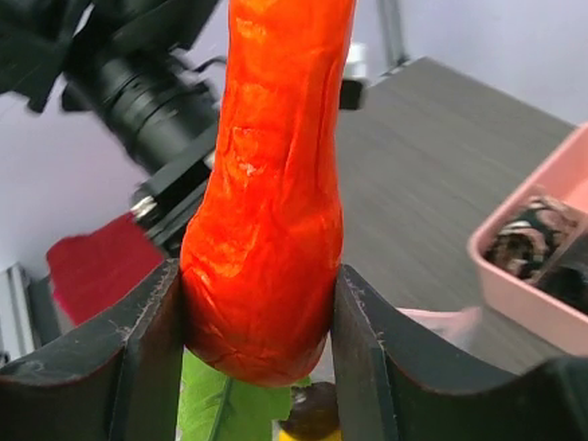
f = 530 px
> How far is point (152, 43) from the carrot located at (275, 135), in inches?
8.0
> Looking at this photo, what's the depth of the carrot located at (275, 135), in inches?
4.6
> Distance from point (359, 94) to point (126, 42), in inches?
5.3
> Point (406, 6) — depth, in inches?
33.5
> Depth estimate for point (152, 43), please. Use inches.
11.3
